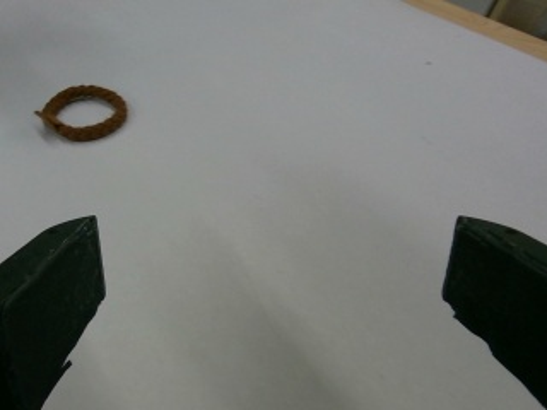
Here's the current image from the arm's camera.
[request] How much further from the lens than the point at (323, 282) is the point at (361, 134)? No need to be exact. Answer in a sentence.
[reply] The camera's distance to the point at (361, 134) is greater than its distance to the point at (323, 282) by 7 cm.
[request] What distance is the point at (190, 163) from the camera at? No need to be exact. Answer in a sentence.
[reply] The point at (190, 163) is at a depth of 22 cm.
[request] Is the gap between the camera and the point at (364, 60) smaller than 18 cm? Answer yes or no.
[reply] No.
